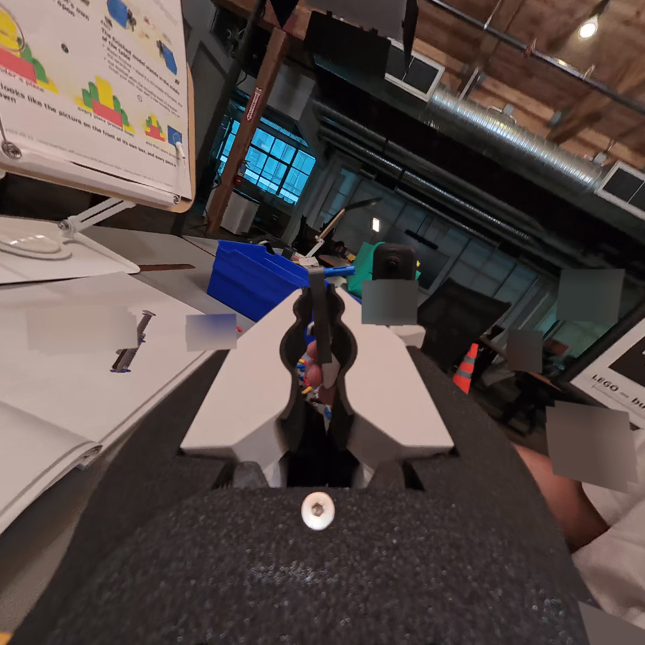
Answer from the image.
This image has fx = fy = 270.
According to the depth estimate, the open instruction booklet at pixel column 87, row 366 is 235 mm from the camera.
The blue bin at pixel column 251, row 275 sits 474 mm from the camera.
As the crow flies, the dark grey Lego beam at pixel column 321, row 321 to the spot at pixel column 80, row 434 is 188 mm.
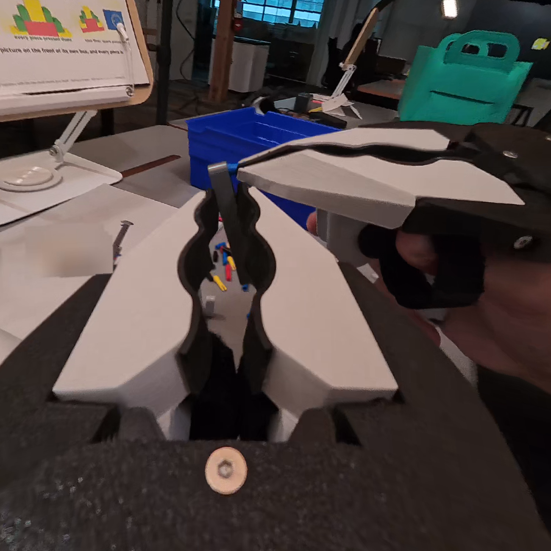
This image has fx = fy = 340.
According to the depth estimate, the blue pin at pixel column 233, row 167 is 131 mm from the camera.
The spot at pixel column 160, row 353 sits 71 mm from the camera.
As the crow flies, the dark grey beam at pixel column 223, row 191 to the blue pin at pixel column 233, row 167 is 10 mm.
